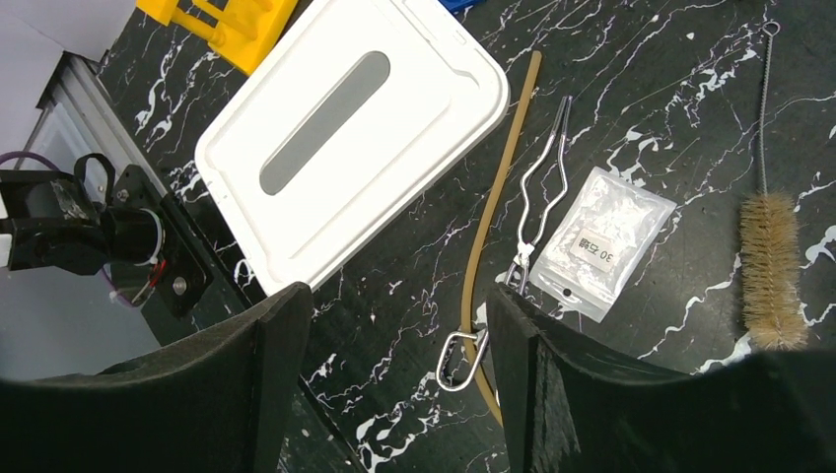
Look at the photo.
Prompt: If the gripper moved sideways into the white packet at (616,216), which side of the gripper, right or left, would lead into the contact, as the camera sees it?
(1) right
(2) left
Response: 1

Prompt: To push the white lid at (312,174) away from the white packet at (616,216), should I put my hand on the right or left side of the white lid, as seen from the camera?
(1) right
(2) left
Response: 1

